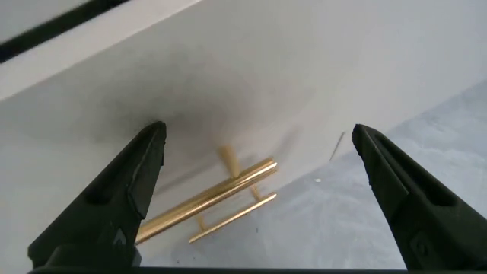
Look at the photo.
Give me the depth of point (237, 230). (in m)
0.60 m
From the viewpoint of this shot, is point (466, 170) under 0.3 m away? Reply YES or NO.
NO
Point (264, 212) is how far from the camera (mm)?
595 mm
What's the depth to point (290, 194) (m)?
0.60 m
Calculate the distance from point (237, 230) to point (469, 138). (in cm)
59 cm
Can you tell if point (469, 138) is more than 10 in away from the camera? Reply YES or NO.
YES
